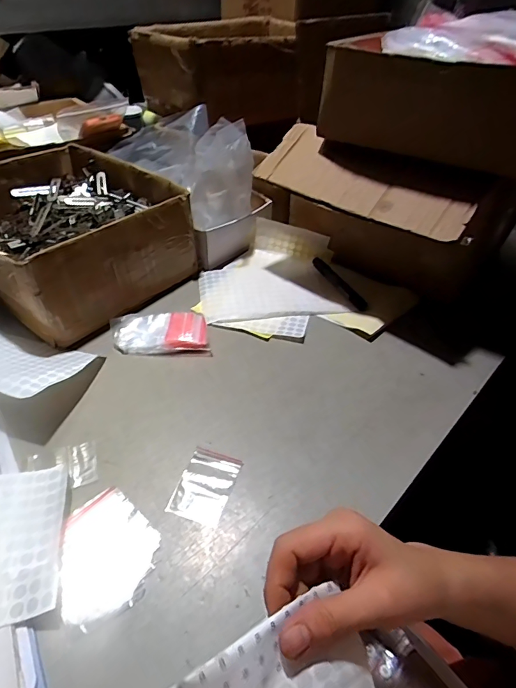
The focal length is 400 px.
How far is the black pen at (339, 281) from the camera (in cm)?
61.6
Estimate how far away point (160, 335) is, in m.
0.507
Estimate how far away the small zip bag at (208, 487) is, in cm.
37.9
